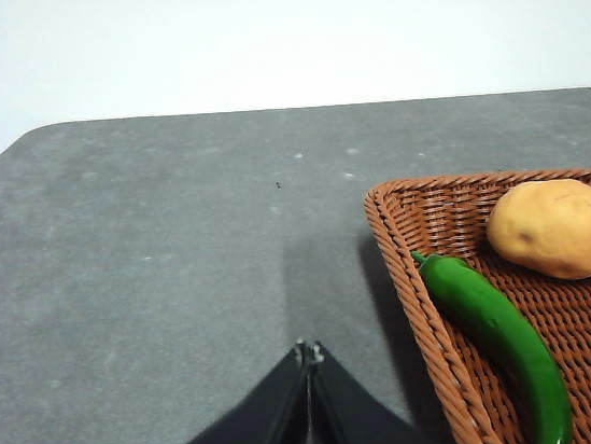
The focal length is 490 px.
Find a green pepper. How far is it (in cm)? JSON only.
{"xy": [464, 295], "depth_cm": 27.8}
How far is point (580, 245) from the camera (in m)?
0.297
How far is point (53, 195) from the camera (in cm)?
49.5
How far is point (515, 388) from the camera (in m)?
0.248
